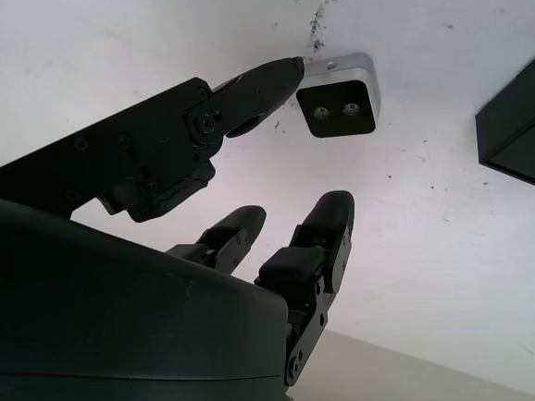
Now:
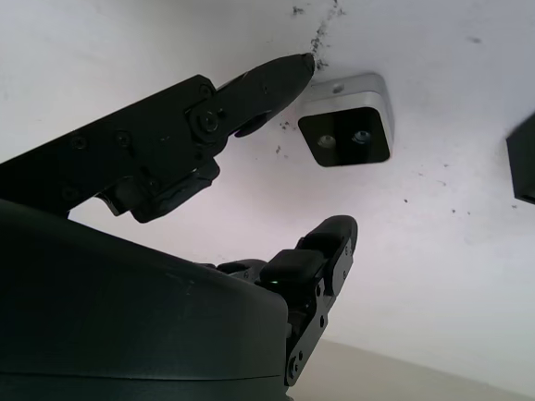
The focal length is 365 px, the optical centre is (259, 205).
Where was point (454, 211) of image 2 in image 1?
[432, 187]
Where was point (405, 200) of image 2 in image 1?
[390, 176]
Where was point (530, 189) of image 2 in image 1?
[491, 155]
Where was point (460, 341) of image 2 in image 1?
[441, 325]
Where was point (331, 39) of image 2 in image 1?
[328, 21]
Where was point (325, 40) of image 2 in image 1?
[322, 22]
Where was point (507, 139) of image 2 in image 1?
[476, 115]
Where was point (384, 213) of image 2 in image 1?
[371, 189]
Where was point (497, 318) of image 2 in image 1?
[474, 299]
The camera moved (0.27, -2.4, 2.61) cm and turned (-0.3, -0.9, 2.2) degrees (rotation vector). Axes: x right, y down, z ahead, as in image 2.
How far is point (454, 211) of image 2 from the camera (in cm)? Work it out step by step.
Same point in image 1: (432, 187)
Lens distortion: small
With the camera's turn undone = (432, 187) rotated by (0.3, 0.9, -2.2) degrees = (438, 178)
Shift in y = 178 − 211 = -33 px
Pixels from centre = 178 − 205 = -27 px
Depth = (focal length × move down − pixels from centre × move ahead) ÷ shift = (365 × (-2.4) − (-27) × 2.61) ÷ (-33) = (-876 − (-70.47)) ÷ (-33) = -805.53 ÷ (-33) = 24.4 cm
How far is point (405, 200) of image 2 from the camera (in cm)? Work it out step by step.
Same point in image 1: (390, 176)
Lens distortion: small
With the camera's turn undone = (390, 176) rotated by (0.3, 0.9, -2.2) degrees = (395, 169)
Shift in y = 169 − 200 = -31 px
Pixels from centre = 169 − 205 = -36 px
Depth = (focal length × move down − pixels from centre × move ahead) ÷ shift = (365 × (-2.4) − (-36) × 2.61) ÷ (-31) = (-876 − (-93.96)) ÷ (-31) = -782.04 ÷ (-31) = 25.2 cm
